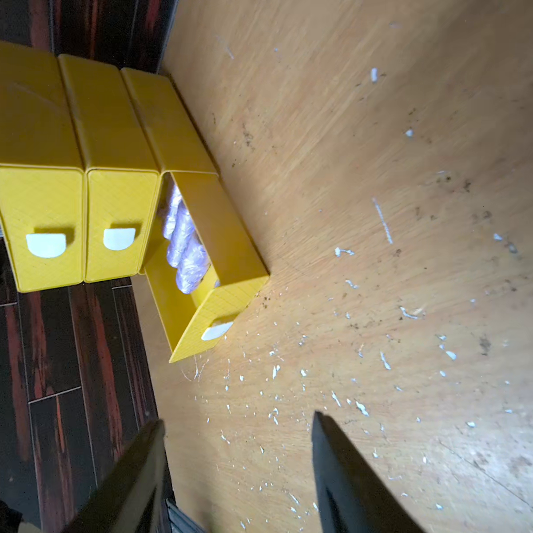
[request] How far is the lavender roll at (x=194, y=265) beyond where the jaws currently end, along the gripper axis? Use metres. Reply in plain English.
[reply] The gripper's remaining advance to be level with the lavender roll at (x=194, y=265) is 0.275 m.
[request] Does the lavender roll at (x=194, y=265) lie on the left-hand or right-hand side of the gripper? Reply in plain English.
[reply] Aligning the TCP with the lavender roll at (x=194, y=265) requires a shift to the left.
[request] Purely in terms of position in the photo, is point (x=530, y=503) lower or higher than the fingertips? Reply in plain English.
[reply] In the photo, point (x=530, y=503) appears lower than the fingertips.
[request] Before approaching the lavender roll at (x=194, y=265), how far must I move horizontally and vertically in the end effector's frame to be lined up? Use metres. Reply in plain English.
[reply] In the gripper's own frame, pointing the fingers straight at the lavender roll at (x=194, y=265) calls for a shift of 0.049 m to the left and 0.082 m down.
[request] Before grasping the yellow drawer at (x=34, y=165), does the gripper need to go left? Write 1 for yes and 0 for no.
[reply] 1
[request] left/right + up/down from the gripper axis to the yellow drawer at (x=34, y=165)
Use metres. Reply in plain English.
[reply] To center the yellow drawer at (x=34, y=165) on the tool axis, the gripper moves 0.175 m to the left and 0.044 m up.
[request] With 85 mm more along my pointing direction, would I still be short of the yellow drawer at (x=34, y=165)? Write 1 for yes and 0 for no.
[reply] 1
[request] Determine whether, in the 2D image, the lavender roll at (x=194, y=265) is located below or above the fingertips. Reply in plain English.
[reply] The lavender roll at (x=194, y=265) appears above the fingertips in the 2D image.
